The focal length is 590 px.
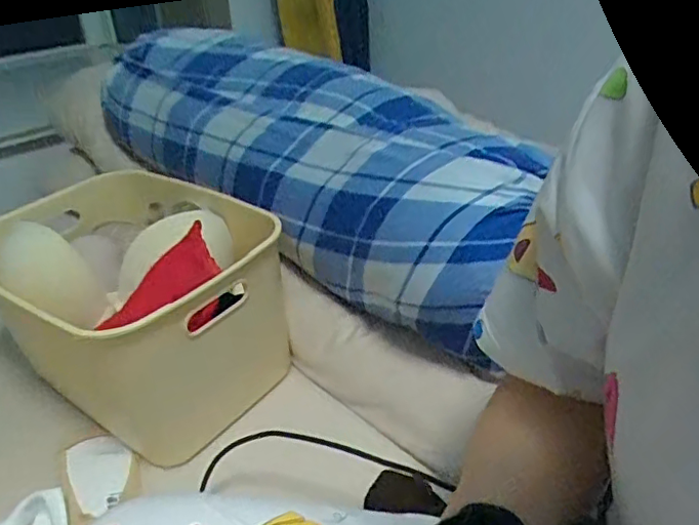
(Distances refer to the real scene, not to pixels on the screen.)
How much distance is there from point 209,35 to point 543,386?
2.279 ft

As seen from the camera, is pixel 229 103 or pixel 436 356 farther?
pixel 229 103

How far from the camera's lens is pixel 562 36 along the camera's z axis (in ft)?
4.00

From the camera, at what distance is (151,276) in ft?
1.99

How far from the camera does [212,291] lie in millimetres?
565

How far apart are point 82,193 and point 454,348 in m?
0.52

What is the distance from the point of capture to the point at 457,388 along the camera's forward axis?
0.59 metres

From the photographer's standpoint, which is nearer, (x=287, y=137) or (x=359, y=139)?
(x=359, y=139)

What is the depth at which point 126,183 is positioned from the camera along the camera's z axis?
31.46 inches

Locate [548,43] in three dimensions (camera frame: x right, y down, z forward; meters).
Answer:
(0.405, -0.444, 1.200)

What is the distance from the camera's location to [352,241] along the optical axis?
0.61 meters

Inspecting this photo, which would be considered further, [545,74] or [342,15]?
[342,15]

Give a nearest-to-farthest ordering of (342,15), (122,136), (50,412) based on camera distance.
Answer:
(50,412), (122,136), (342,15)

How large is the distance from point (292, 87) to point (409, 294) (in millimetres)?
344

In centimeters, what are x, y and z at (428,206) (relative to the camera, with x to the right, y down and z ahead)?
(7.3, -5.2, 54.7)

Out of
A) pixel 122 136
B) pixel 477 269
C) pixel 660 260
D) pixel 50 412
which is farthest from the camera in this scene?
pixel 122 136

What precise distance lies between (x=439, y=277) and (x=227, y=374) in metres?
0.31

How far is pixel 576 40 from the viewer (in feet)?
4.08

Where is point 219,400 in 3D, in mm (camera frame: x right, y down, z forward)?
(-155, 165, 707)

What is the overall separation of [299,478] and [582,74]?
103.8cm

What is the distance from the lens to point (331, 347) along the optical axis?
0.68 meters

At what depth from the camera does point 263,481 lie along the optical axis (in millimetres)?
606

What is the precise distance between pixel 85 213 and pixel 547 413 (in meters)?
0.68
